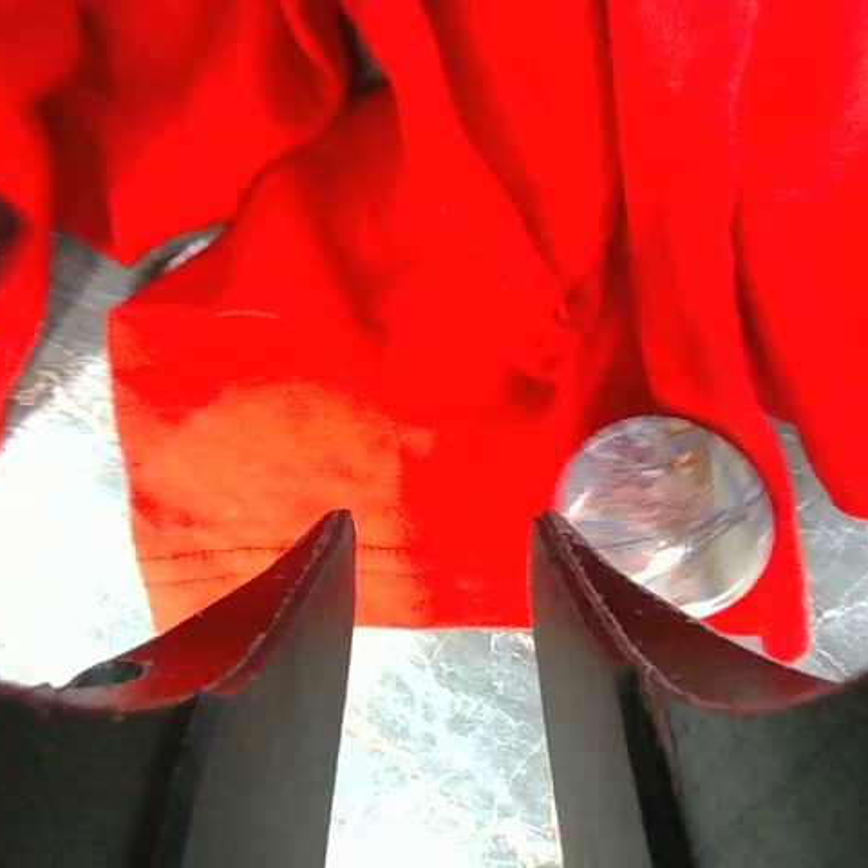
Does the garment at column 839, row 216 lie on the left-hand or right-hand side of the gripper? Relative to my fingers, the garment at column 839, row 216 is on my right.
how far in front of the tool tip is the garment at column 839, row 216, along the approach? Ignoring sideways offset, the garment at column 839, row 216 is ahead of the fingertips along the gripper's axis by 2.7 cm.
